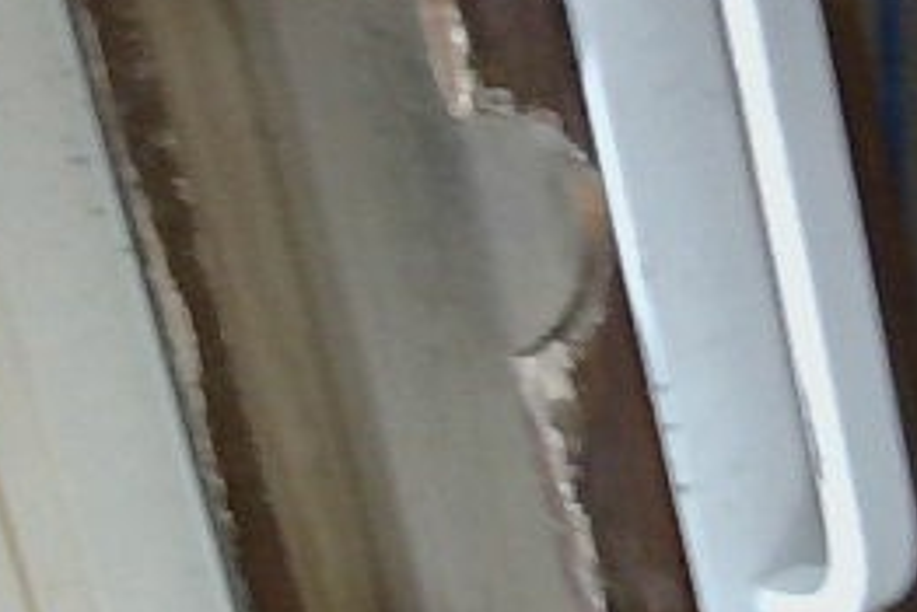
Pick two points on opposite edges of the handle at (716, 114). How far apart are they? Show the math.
Real size ≈ 3.9 cm
Opposite edges: (597, 140), (836, 89)
Size in the image = sqrt((836 - 597)^2 + (140 - 89)^2) = 244 px
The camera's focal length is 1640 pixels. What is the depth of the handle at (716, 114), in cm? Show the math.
Distance = focal length * real size / size in the image = 1640 * 3.9 / 244 = 26.2 cm
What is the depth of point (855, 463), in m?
0.259
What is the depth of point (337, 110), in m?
0.414
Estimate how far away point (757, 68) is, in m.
0.248
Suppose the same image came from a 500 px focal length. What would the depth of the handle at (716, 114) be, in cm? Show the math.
Distance = focal length * real size / size in the image = 500 * 3.9 / 244 = 8.0 cm
